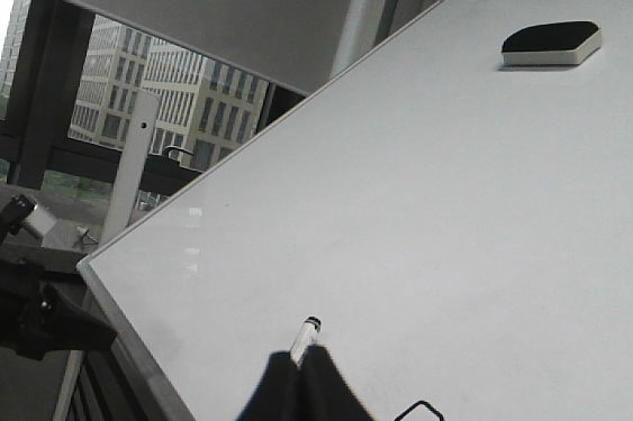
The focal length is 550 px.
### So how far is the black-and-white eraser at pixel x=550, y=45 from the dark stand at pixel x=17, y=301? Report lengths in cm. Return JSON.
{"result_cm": 63.6}

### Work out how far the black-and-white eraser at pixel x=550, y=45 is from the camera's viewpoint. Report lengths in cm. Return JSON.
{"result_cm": 66.6}

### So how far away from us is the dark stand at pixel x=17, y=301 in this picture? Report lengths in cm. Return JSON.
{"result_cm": 43.5}

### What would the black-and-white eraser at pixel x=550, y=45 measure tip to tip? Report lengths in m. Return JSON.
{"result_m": 0.117}

